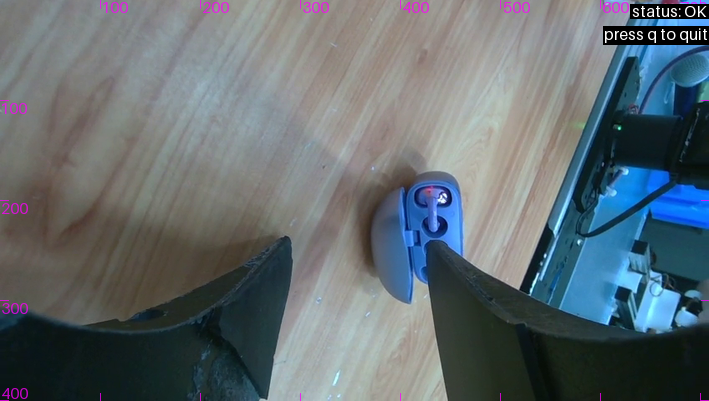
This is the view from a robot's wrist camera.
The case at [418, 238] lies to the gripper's right.
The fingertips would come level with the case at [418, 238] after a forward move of 1.6 cm.
